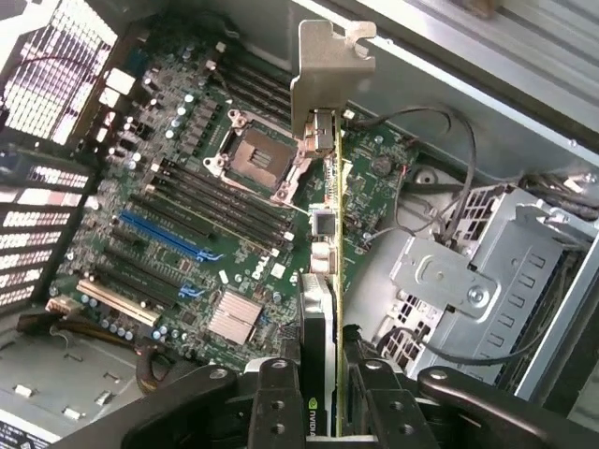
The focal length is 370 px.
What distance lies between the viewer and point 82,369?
0.32m

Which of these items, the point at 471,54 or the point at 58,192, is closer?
the point at 58,192

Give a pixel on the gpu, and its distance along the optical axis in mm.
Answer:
(318, 319), 129 mm

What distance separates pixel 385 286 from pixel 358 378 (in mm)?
311

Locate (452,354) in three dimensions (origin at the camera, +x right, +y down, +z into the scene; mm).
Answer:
(127, 103, 302)

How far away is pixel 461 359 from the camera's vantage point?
29.2 centimetres

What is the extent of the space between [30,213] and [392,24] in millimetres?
319

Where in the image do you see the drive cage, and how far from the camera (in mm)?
[477, 282], 310 mm

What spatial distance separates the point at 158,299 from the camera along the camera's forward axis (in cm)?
37.9

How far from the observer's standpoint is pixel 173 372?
0.33m

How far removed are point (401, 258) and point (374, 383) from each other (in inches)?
8.75

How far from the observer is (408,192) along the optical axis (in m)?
0.40

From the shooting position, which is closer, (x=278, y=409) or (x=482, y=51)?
(x=278, y=409)

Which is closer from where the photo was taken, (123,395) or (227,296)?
(123,395)

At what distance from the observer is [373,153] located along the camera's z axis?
0.39 metres

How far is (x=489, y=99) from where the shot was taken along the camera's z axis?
0.789 ft

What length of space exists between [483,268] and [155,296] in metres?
0.32

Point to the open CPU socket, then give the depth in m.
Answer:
[254,159], 0.380 m

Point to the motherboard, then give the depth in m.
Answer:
[188, 179], 0.380 m

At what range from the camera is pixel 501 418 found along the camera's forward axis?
0.08 meters

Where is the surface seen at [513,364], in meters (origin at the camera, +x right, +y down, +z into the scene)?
(0.183, 0.115, 0.311)
